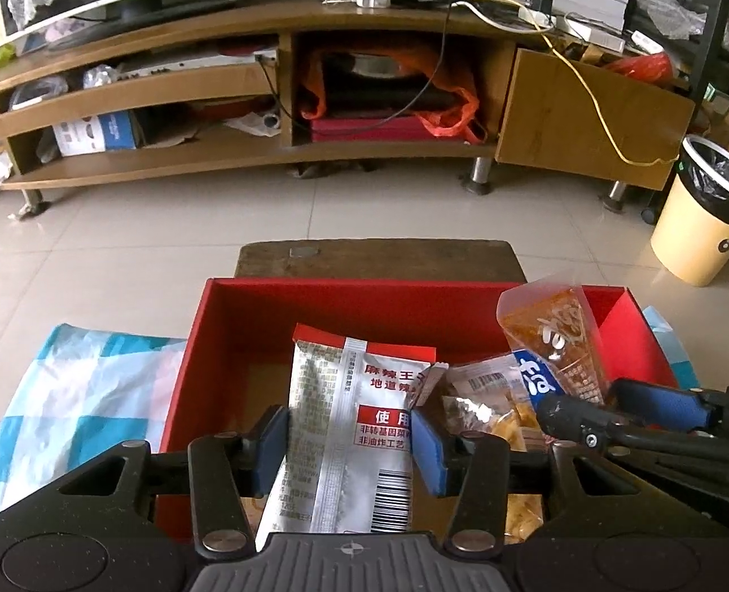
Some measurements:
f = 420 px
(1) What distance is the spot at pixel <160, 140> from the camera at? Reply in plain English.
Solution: From where the picture was taken, the spot at pixel <160, 140> is about 79.7 cm away.
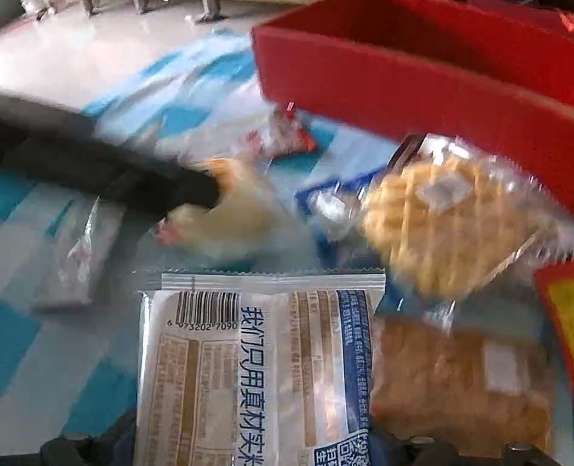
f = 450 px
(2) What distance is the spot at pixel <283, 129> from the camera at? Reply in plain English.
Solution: From where the picture was taken, the spot at pixel <283, 129> is about 32.8 cm away.
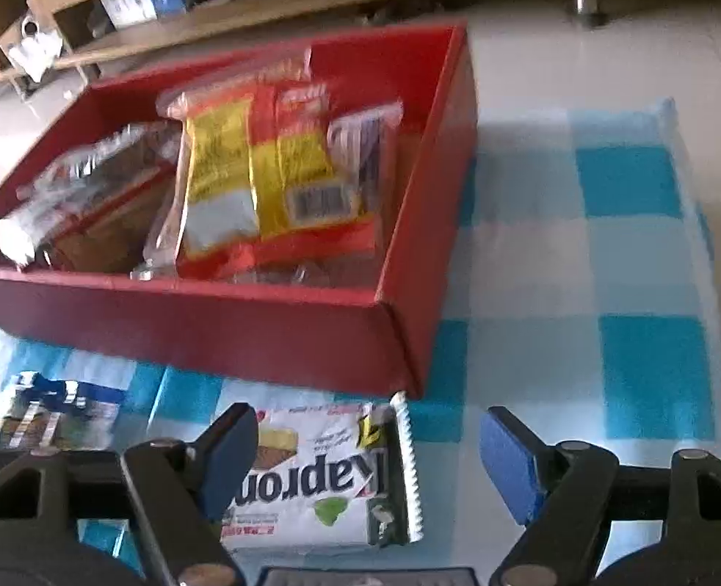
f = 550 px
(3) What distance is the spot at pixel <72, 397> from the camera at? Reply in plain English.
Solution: From where the picture was taken, the spot at pixel <72, 397> is about 22.6 cm away.
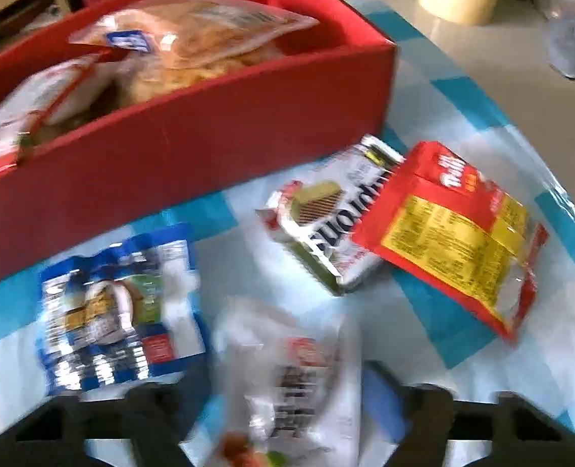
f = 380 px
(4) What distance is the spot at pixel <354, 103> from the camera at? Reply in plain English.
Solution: From where the picture was taken, the spot at pixel <354, 103> is about 18.1 cm away.
